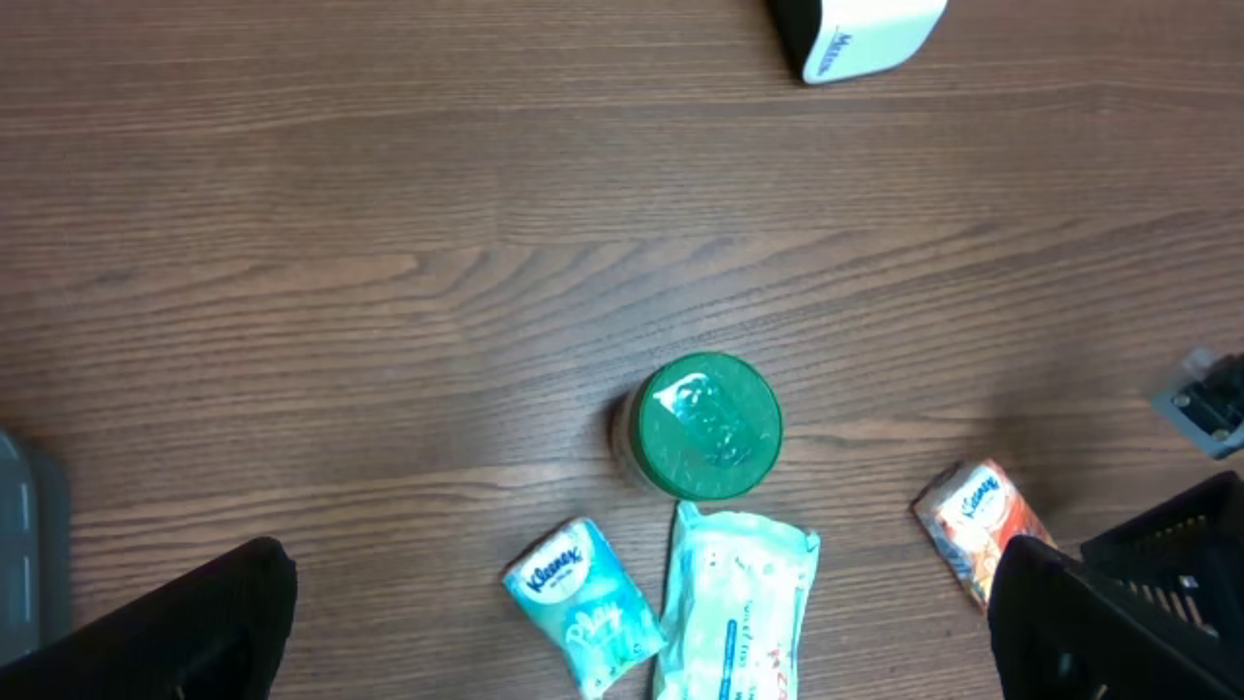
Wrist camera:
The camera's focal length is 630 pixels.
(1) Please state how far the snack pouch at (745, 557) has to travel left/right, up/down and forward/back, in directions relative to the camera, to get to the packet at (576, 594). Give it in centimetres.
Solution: 8.5 cm to the left, 1.0 cm down and 2.3 cm back.
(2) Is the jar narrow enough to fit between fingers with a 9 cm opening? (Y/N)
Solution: Y.
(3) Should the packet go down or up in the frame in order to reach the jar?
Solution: Up.
